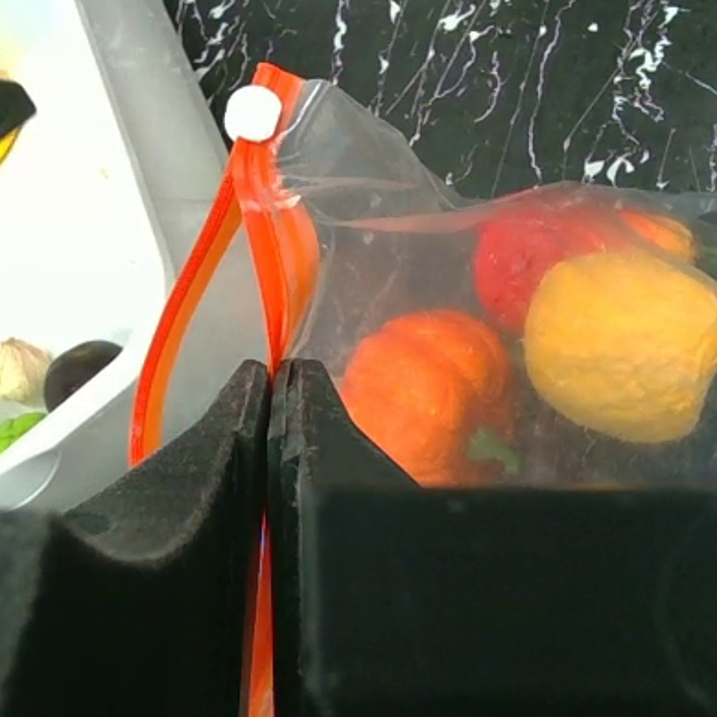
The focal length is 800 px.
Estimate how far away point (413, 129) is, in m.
0.453
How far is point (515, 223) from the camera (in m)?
0.285
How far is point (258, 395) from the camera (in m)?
0.128
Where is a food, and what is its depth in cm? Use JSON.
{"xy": [74, 358], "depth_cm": 51.1}
